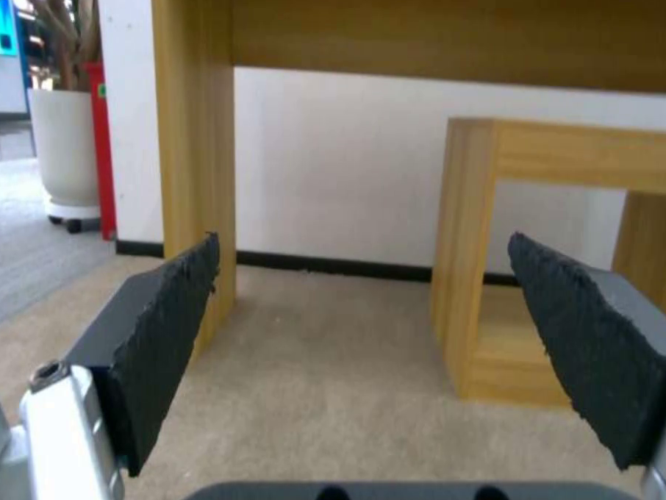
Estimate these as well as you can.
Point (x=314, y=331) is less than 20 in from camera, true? no
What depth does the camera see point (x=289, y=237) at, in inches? 53.3
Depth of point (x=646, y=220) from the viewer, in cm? 94.3
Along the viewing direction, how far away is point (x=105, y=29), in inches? 49.0
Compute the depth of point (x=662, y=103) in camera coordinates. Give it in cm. 118.4
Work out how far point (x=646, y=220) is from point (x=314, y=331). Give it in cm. 95.5
